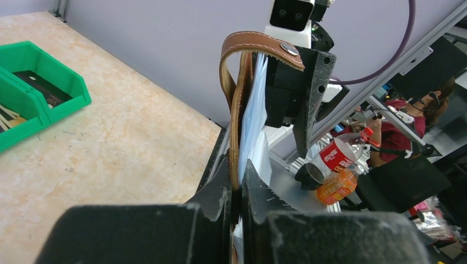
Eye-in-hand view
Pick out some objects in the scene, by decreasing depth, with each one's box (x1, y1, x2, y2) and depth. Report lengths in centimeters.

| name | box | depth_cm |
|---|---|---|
| black chair | [341, 156, 450, 213] | 239.0 |
| black cup | [295, 163, 324, 191] | 90.8 |
| orange soda bottle | [317, 166, 364, 205] | 89.9 |
| coca-cola bottle | [295, 128, 379, 189] | 82.8 |
| black monitor | [389, 37, 467, 101] | 80.8 |
| green plastic bin | [0, 41, 91, 152] | 46.3 |

